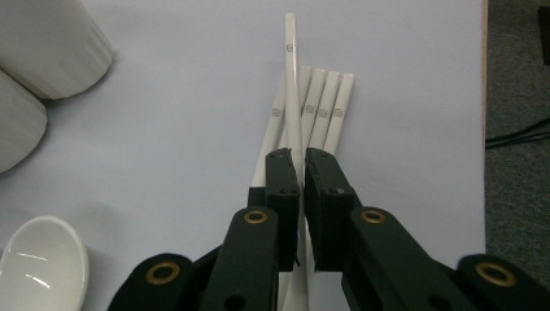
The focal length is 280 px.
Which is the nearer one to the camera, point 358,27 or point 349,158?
point 349,158

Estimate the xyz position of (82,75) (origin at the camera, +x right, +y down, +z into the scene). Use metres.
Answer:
(-0.124, -0.052, 0.181)

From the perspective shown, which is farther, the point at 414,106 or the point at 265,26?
the point at 265,26

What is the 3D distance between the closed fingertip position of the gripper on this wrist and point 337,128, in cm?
5.2

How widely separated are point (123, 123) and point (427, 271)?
18.0cm

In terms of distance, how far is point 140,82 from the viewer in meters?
0.192

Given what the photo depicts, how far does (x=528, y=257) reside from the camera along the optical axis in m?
0.687

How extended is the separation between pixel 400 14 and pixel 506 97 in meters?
0.962

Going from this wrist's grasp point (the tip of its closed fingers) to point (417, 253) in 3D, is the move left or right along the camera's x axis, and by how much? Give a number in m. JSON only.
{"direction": "right", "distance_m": 0.021}

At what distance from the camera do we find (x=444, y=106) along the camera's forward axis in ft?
0.515

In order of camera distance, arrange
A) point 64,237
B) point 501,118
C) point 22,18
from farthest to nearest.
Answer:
point 501,118, point 22,18, point 64,237

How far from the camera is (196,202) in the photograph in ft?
0.480

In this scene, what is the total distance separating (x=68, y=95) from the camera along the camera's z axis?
0.185 m

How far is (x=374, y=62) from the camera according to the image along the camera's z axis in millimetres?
177

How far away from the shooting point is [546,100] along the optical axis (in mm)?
873

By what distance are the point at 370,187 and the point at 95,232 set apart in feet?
0.467

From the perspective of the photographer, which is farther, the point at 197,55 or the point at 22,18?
the point at 197,55

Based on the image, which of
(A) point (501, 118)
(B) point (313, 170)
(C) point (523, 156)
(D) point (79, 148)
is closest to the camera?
(B) point (313, 170)

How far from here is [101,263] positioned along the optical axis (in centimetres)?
13.7

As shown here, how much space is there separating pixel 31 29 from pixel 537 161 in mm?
1085

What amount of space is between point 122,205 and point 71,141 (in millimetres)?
62

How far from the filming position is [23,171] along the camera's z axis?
6.60 inches

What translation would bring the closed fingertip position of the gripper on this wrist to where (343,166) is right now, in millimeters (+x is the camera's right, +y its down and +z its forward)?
(27, -1, 34)

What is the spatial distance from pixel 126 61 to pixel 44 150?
0.080 m

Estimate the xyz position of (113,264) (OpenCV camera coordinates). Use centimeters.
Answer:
(-7.8, 5.3, 13.6)

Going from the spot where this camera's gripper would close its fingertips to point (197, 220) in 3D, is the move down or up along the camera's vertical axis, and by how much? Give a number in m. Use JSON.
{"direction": "down", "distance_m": 0.026}

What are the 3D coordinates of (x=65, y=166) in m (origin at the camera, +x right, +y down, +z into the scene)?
(-0.124, 0.007, 0.166)
